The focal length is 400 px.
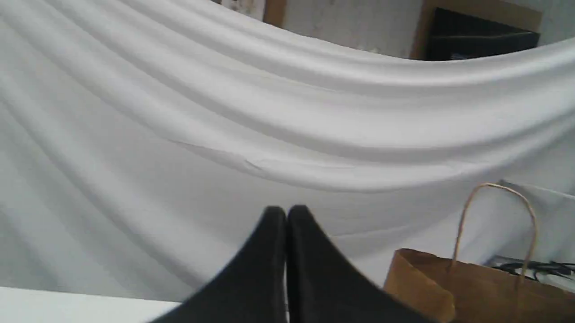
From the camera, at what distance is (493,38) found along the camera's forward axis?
3.161 meters

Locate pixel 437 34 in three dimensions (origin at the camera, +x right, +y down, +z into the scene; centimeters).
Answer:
(119.1, -79.7, 314.0)

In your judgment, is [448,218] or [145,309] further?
[448,218]

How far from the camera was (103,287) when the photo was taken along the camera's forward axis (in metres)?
1.272

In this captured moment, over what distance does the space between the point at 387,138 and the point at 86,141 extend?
0.915 metres

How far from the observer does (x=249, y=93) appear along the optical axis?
119.9cm

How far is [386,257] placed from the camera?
60.14 inches

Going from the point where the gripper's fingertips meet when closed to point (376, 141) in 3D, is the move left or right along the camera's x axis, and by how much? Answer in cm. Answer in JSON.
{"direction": "right", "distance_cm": 30.1}

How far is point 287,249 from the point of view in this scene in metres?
0.095

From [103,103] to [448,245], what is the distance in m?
1.321

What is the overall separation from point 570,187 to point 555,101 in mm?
415

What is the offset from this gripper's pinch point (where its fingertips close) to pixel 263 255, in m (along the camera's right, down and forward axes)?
(-0.006, -0.004, -0.035)

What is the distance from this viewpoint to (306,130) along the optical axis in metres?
1.256

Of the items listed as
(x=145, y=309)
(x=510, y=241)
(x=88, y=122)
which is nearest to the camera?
(x=145, y=309)

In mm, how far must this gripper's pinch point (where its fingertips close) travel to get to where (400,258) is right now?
352

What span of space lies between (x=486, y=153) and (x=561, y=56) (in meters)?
0.440

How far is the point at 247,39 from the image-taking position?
1.155 metres

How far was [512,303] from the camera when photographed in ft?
1.433

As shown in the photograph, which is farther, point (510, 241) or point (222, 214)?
point (510, 241)

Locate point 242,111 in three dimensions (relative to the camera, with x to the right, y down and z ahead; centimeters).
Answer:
(-12.0, -8.0, 119.9)

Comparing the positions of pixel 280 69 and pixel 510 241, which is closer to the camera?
pixel 280 69

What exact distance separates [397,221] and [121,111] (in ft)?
3.281

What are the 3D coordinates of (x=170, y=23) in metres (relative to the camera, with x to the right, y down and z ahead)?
(-0.307, -0.314, 1.110)

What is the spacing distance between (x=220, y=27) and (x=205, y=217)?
587 mm

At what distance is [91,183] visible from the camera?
3.899ft

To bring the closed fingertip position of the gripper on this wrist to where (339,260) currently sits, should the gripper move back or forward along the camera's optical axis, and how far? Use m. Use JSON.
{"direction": "back", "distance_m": 0.037}

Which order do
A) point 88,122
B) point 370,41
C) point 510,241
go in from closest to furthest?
point 88,122 → point 510,241 → point 370,41
